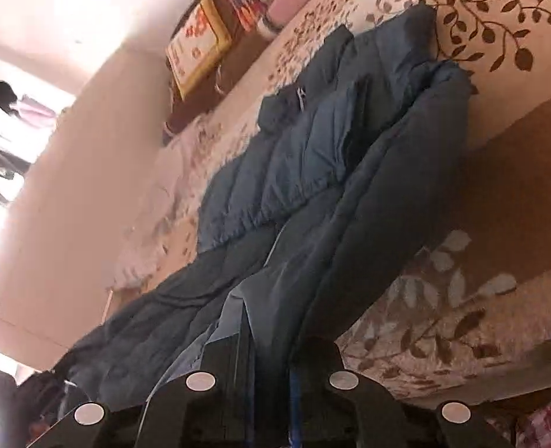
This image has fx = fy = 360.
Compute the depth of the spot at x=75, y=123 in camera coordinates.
57.6 inches
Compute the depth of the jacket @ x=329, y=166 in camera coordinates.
16.1 inches
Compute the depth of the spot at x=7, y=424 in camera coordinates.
13.4 inches
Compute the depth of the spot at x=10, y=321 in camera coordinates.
39.2 inches
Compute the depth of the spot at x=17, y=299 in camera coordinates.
40.9 inches
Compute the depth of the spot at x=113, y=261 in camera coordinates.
51.2 inches
